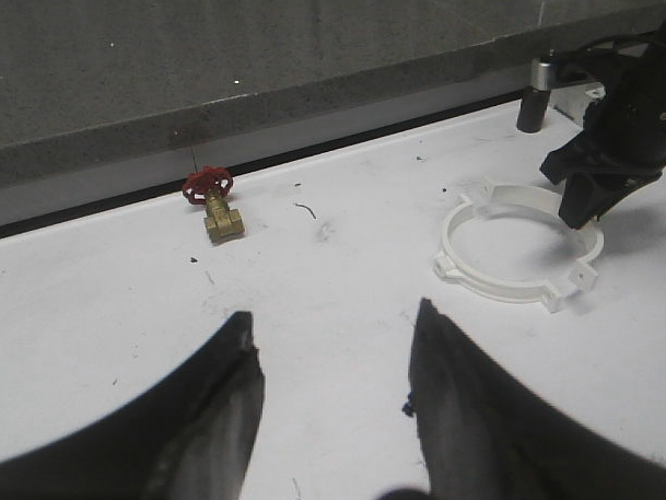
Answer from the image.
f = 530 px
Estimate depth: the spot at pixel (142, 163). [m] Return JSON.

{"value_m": 0.552}

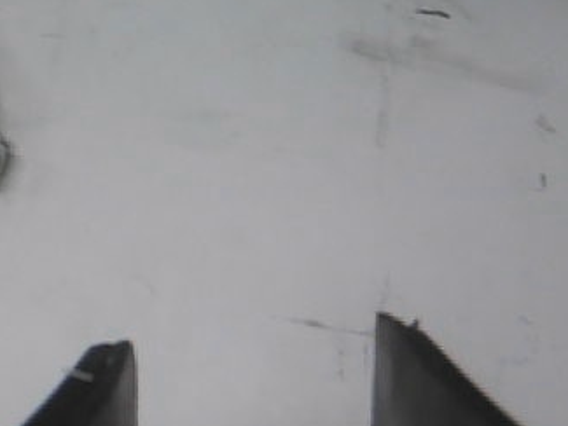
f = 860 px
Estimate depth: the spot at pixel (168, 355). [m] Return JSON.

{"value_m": 0.331}

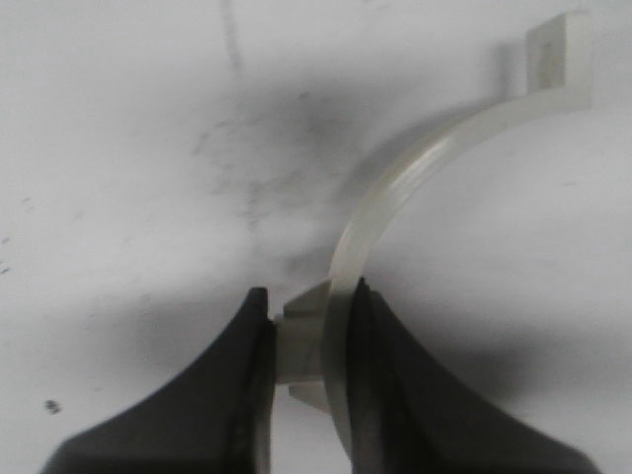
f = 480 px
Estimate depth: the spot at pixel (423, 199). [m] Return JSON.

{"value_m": 0.142}

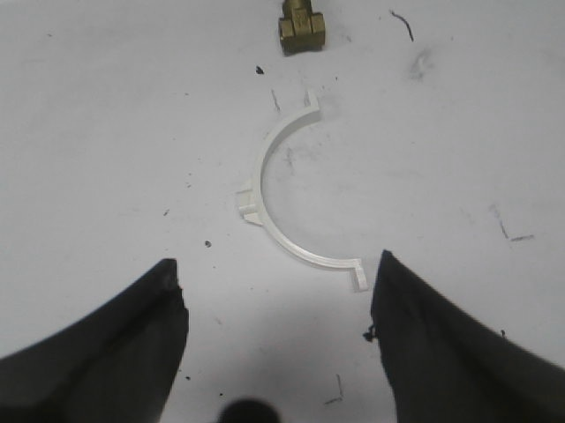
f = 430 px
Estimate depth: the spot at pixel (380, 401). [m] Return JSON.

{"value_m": 0.272}

